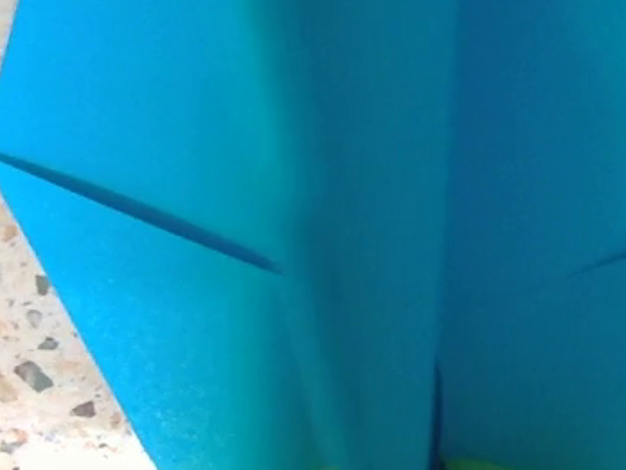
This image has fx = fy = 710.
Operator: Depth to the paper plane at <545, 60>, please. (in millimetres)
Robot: 73 mm
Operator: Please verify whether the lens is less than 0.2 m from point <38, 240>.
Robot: Yes
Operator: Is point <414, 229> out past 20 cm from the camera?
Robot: No
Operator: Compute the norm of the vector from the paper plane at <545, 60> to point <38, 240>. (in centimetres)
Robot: 6.2 cm
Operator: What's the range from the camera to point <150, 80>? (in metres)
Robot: 0.079 m
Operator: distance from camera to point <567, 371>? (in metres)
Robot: 0.080 m
